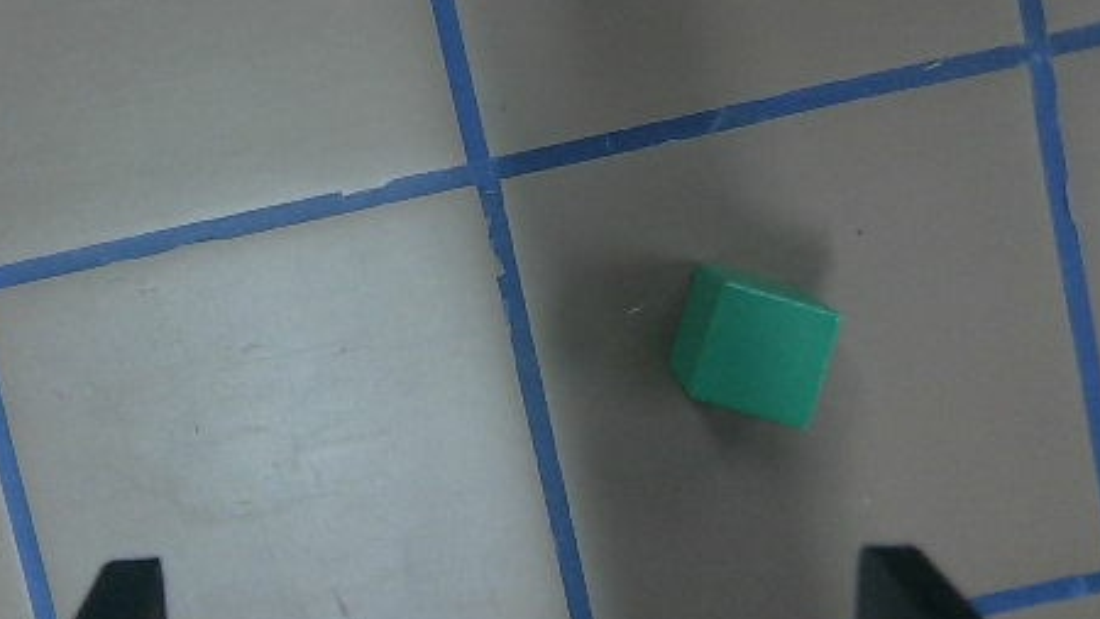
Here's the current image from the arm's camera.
**Question:** At what distance from the camera does the green cube appear? Tell me briefly.
**Answer:** The estimated depth of the green cube from the camera is 454 mm.

**Question:** Measure the width of the green cube from the image. Tell me briefly.
**Answer:** The green cube has a width of 61 mm.

